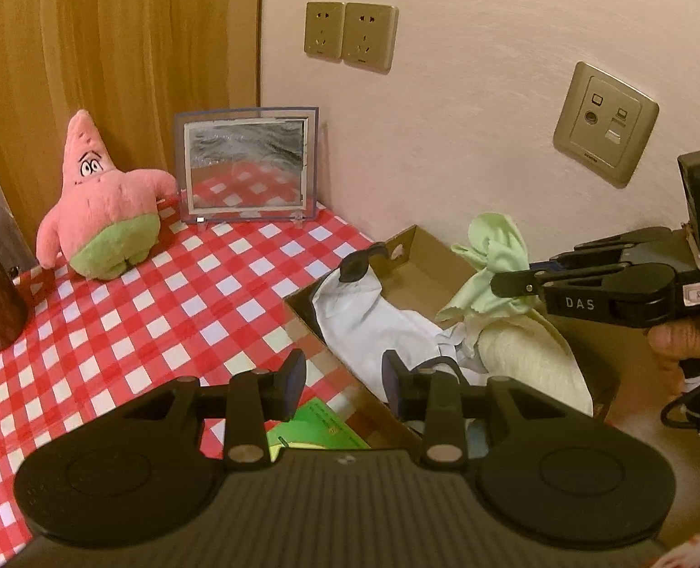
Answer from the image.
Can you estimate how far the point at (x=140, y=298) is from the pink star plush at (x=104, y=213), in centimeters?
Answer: About 12.4 cm, straight-line.
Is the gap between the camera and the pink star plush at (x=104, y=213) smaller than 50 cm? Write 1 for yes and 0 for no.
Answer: 1
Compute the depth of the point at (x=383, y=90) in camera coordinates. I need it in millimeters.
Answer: Depth: 376 mm.
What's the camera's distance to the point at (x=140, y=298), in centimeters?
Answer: Roughly 39.3 cm.
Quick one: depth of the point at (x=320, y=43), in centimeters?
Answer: I'd estimate 39.7 cm.
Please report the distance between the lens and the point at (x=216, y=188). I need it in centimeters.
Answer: Around 47.6 cm.
